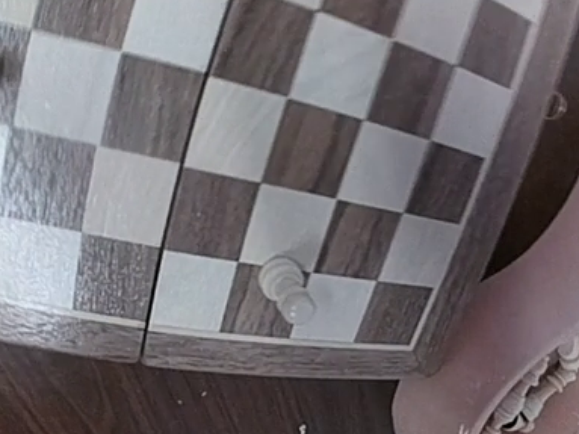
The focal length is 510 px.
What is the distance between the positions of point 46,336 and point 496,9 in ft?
0.69

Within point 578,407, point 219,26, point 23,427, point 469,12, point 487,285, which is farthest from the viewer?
point 578,407

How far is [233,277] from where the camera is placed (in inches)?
7.40

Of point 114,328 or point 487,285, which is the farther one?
point 487,285

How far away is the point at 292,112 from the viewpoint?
0.17 meters

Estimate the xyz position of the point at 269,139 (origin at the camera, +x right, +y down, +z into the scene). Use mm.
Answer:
(-7, -26, 172)

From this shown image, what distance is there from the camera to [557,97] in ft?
0.75

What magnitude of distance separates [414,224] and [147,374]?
5.38 inches

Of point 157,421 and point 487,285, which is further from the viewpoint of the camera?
point 487,285

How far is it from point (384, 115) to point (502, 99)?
0.180ft

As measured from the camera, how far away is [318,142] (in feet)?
0.58

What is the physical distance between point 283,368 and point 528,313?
12.6cm

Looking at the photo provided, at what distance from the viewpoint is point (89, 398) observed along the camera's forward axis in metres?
0.22

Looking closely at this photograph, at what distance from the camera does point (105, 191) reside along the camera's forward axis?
16.2cm

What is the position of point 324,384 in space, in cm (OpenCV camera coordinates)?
(1.7, 8.7, 25.5)

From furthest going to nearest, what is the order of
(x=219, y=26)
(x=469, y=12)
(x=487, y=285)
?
(x=487, y=285), (x=469, y=12), (x=219, y=26)

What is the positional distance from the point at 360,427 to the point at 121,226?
18.6cm

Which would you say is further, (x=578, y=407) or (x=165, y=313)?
(x=578, y=407)

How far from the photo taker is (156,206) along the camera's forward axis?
169 mm

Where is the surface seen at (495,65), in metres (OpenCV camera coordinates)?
(0.081, -0.060, 0.186)

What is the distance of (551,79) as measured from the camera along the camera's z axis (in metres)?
0.20

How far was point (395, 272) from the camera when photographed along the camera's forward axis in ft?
0.69

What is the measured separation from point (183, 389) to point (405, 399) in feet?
0.39
